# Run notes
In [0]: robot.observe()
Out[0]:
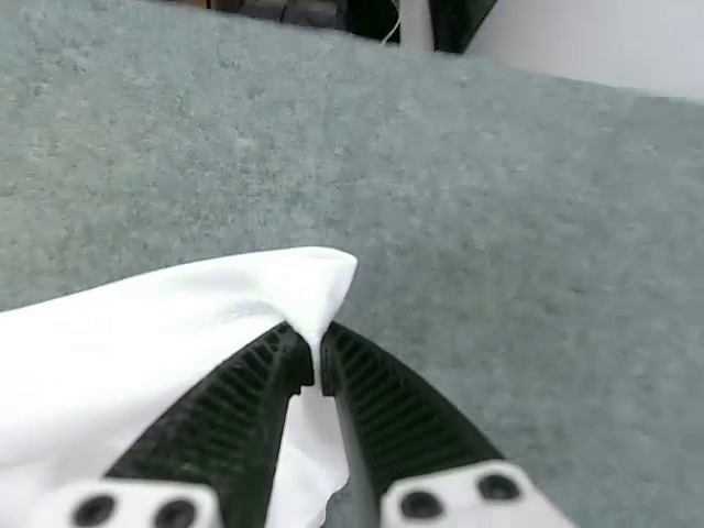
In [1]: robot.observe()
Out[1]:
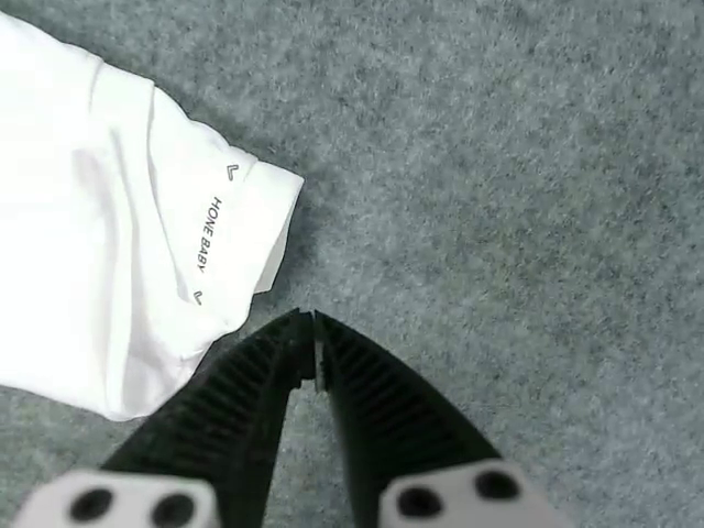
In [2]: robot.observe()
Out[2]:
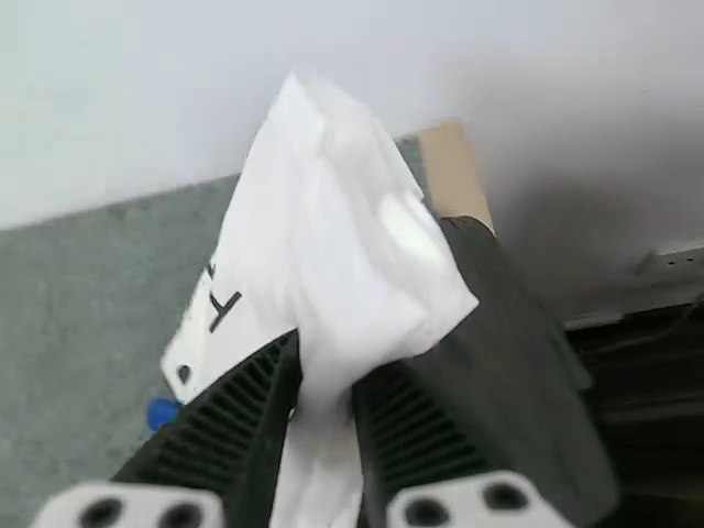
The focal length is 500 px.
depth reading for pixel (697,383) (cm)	85.0
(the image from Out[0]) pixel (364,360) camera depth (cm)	11.8
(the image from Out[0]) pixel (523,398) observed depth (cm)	34.5
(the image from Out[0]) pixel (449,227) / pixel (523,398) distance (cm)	13.0
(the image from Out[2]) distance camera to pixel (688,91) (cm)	38.7
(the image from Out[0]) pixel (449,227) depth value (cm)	37.0
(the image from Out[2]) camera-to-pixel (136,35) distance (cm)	30.6
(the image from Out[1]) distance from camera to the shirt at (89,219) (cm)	18.0
